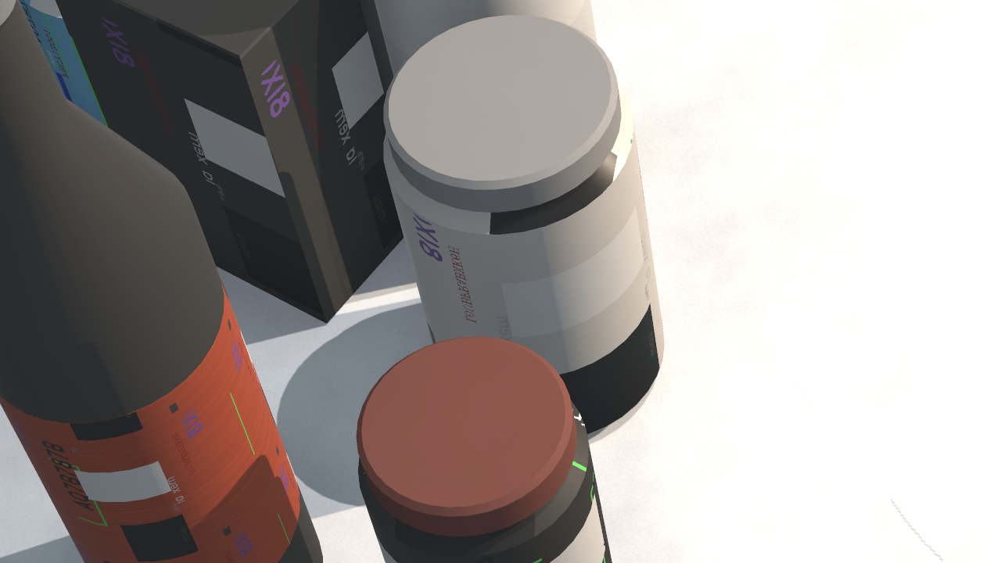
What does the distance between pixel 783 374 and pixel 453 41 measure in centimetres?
17.9

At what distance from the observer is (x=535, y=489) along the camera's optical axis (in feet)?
2.246

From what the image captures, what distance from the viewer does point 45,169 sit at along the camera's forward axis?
0.629 meters

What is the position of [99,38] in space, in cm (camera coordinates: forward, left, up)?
(82.7, 14.3, 8.6)

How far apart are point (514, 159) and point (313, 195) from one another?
0.132 m

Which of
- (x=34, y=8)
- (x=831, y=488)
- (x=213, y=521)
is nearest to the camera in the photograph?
(x=213, y=521)

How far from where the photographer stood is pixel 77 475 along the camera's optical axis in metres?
0.705

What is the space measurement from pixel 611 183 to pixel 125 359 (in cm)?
17.3

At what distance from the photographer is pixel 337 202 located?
2.807ft

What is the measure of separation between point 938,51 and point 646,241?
19.9 cm

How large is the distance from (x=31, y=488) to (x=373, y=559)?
13.6 centimetres

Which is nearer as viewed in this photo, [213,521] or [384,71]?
[213,521]

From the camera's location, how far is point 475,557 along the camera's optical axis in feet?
2.277

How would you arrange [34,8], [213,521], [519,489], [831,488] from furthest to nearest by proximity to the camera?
1. [34,8]
2. [831,488]
3. [213,521]
4. [519,489]

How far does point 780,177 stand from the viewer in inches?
35.36

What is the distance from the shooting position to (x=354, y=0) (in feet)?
2.666

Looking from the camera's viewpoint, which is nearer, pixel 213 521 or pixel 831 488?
pixel 213 521

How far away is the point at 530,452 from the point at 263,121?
0.575 feet

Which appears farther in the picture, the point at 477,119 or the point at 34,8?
the point at 34,8

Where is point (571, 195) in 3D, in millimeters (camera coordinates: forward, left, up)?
(739, -23, 27)

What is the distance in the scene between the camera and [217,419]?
708 millimetres

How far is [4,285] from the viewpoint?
645 millimetres

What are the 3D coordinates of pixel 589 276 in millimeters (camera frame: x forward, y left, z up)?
(766, -29, 2)
